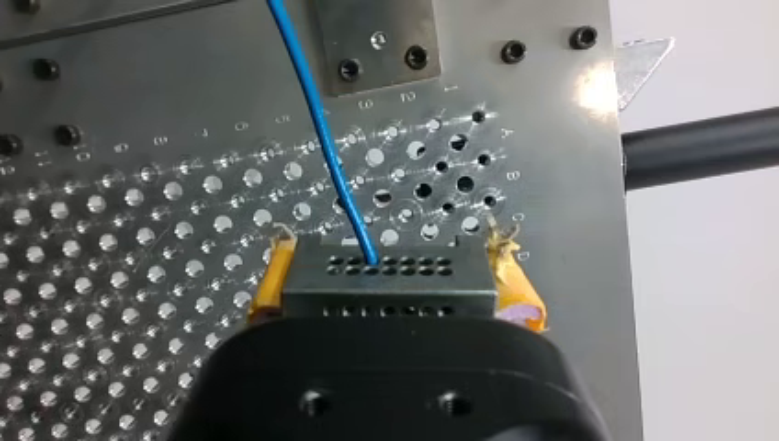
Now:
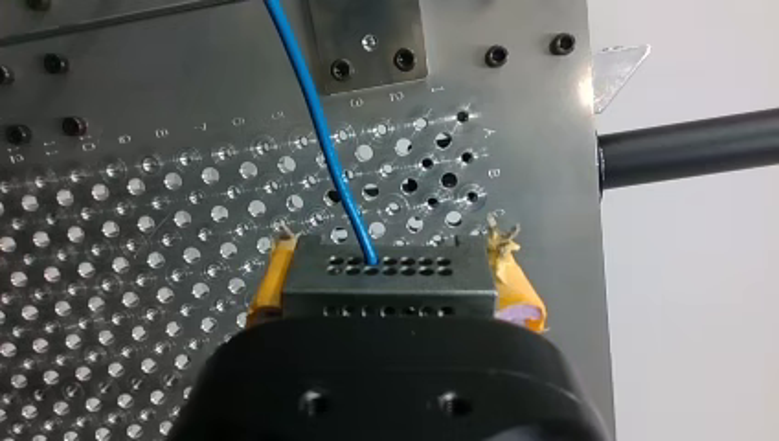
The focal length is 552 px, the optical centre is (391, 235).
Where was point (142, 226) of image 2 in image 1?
[141, 239]
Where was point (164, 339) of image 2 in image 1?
[167, 356]
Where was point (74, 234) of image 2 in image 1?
[70, 248]
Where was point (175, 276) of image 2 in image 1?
[177, 291]
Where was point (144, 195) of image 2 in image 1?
[143, 206]
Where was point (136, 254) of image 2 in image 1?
[136, 268]
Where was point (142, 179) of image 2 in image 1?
[140, 189]
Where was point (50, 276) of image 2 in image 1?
[45, 293]
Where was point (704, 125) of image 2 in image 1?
[731, 121]
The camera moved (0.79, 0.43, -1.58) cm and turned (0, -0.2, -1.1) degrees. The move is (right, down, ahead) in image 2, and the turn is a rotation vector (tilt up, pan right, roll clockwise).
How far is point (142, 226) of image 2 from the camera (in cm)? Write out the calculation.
Same point in image 1: (141, 239)
Lens distortion: small
Without the rotation = (141, 239) rotated by (0, 0.2, 1.1) degrees = (143, 234)
Disparity in y = 234 − 226 = 8 px, too small to triangulate
Estimated depth ≈ 30.6 cm
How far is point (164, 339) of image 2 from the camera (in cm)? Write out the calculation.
Same point in image 1: (167, 356)
Lens distortion: small
Without the rotation = (167, 356) rotated by (0, 0.2, 1.1) degrees = (167, 352)
Disparity in y = 352 − 339 = 13 px
Pixels from centre = 352 − 235 = 117 px
Depth = (focal length × move down − pixels from centre × move ahead) / disparity = (552 × 0.43 − 117 × (-1.58)) / 13 = (237.36 − (-184.86)) / 13 = 422.22 / 13 = 32.5 cm
